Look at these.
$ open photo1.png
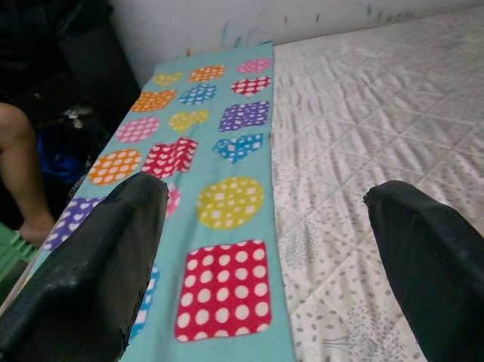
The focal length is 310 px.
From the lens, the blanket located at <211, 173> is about 66.1 cm away.
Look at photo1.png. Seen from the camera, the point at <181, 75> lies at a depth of 111.1 cm.
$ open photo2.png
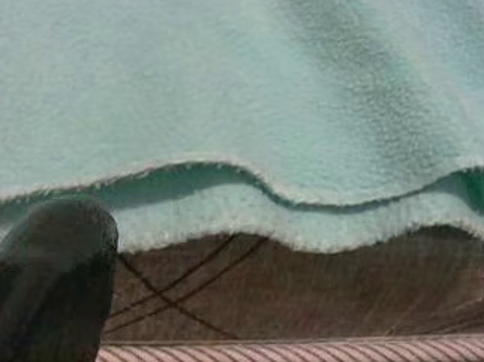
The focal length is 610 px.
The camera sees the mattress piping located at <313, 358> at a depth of 23.6 cm.
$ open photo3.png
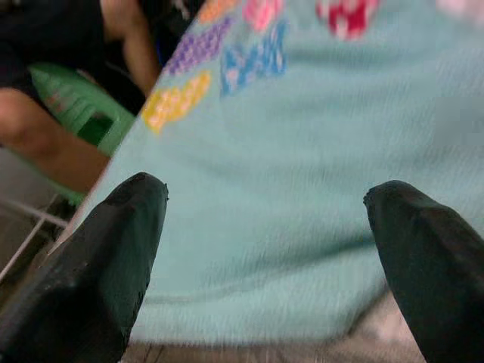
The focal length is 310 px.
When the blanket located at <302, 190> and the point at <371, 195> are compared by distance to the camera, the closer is the point at <371, 195>.
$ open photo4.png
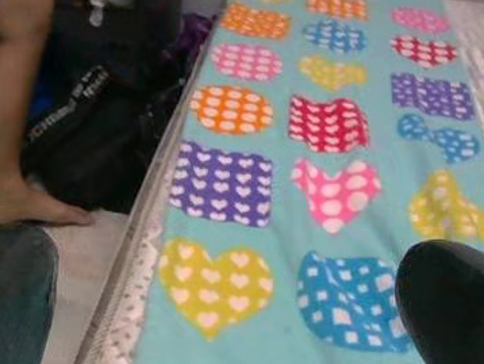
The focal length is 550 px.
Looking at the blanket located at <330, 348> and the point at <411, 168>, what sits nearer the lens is the blanket located at <330, 348>.
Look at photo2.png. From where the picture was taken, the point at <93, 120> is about 18.3 cm away.
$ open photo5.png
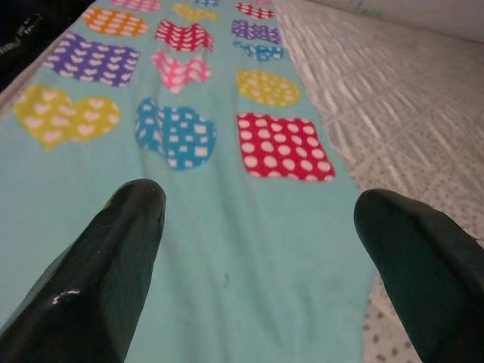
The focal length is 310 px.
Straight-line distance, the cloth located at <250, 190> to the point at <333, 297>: 15.0 cm.
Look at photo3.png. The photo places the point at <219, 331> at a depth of 16.5 cm.
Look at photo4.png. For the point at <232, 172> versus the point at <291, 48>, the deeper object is the point at <291, 48>.
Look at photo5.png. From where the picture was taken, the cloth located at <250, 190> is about 36.8 cm away.
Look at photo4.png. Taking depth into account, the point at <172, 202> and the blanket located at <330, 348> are 24.5 cm apart.
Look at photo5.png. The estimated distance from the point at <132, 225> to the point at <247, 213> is 26.9 cm.
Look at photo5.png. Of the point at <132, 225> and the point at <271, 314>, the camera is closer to the point at <132, 225>.
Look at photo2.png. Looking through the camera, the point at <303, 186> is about 18.5 cm away.
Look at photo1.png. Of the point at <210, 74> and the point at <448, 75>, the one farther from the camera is the point at <210, 74>.
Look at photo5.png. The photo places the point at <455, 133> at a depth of 64.1 cm.
